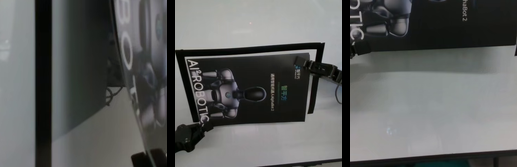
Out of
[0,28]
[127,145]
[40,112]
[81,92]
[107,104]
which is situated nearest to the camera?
[0,28]

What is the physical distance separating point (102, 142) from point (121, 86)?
61 millimetres

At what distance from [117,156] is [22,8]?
0.590 ft

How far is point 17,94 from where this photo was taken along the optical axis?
13.6 centimetres

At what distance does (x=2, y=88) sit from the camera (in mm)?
127

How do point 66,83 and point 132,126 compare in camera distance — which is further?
point 132,126

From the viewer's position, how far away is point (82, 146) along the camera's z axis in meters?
0.21

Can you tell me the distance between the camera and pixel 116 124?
10.93 inches

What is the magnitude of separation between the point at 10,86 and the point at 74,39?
0.07 metres

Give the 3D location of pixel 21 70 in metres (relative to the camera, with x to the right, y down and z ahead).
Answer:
(-0.026, -0.005, 0.138)

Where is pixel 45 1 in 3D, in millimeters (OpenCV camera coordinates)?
(-17, -37, 155)

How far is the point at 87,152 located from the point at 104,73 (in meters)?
0.06

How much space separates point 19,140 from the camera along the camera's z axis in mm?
140

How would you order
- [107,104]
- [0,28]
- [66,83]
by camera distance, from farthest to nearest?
[107,104] → [66,83] → [0,28]

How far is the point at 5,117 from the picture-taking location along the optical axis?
13.0 cm

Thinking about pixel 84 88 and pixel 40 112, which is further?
pixel 84 88

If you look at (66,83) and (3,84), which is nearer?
(3,84)

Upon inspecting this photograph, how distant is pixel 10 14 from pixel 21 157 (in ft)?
0.20

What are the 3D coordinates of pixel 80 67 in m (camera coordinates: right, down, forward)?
(-0.002, -0.009, 0.198)

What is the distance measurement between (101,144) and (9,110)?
0.12 meters

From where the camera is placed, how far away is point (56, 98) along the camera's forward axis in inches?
6.70

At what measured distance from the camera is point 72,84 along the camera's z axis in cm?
18.9

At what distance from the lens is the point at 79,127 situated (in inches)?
7.98
